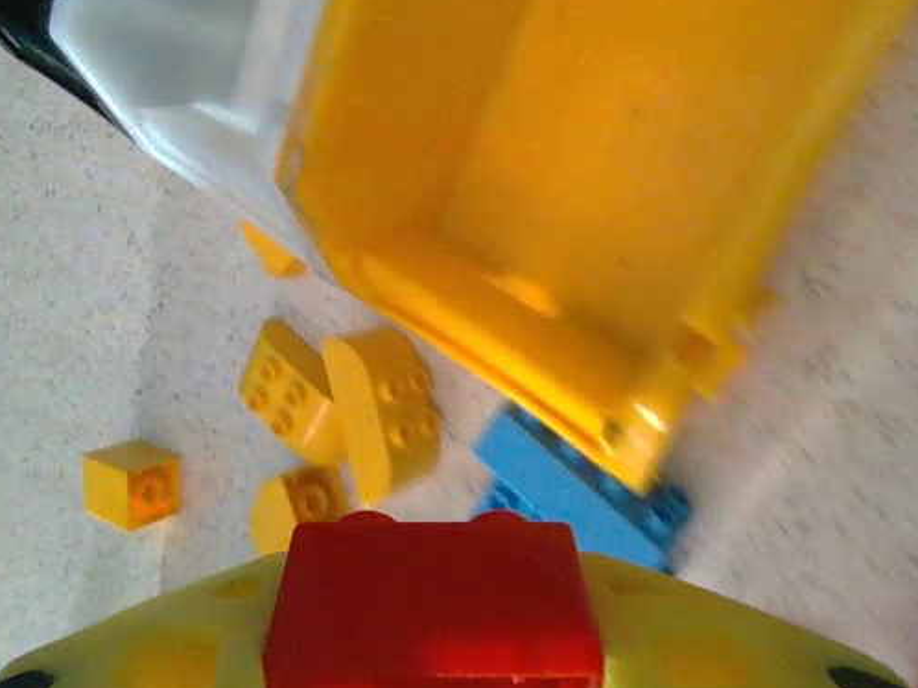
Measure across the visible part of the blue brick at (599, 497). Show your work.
Real size ≈ 6.5 cm
Edge pixels: (475, 449), (680, 529)
Size in pixels = √((680 − 475)² + (529 − 449)²) = 220 px
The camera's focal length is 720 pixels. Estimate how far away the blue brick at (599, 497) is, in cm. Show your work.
Depth = focal length × real size / size in pixels = 720 × 6.5 / 220 = 21.3 cm
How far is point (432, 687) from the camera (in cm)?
7.2
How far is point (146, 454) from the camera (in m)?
0.370
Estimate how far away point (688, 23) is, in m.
0.202
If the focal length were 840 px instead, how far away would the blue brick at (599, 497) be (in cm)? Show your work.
Depth = focal length × real size / size in pixels = 840 × 6.5 / 220 = 24.8 cm
